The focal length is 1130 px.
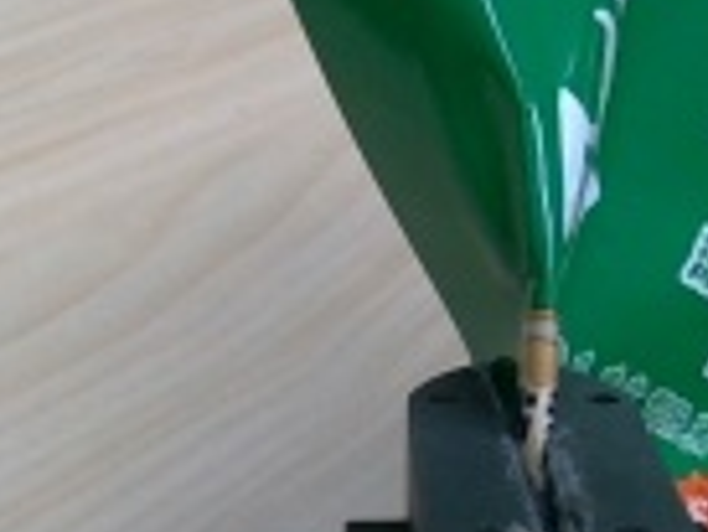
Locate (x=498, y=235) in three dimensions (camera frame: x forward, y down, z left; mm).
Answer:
(99, -3, -13)

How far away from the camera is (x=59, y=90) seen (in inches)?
12.52

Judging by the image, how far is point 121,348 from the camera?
0.808ft

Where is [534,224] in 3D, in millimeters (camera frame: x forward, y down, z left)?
(97, -3, -16)

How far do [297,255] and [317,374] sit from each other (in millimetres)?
42

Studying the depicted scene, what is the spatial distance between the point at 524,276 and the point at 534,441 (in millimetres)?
15

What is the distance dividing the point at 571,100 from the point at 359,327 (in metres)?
0.172

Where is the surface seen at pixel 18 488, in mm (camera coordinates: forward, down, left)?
(212, 42, 63)

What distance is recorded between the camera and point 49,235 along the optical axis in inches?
10.67

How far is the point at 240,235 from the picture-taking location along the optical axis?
0.934 ft

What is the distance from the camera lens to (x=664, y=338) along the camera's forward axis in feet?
0.383

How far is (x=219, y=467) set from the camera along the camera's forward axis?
22.6 centimetres

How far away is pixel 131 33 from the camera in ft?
1.141

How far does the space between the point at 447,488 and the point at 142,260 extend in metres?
0.194

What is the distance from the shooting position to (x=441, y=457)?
90mm

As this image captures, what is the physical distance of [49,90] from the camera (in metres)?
0.317
